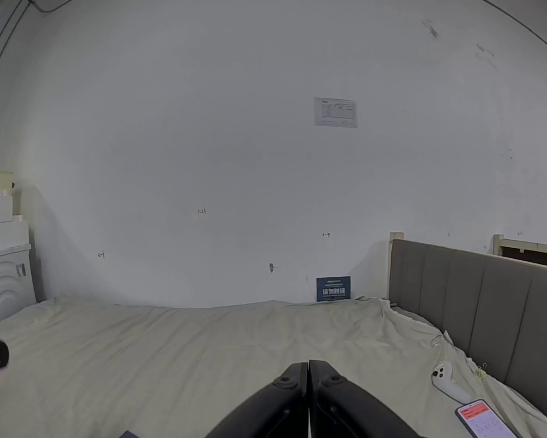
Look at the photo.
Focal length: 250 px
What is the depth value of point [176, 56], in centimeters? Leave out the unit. 122.7
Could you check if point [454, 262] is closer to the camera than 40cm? Nope
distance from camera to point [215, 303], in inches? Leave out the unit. 47.6
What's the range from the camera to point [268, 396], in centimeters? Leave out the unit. 6.9
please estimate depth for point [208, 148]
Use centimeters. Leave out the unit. 122.4
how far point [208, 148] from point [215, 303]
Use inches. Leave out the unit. 30.6
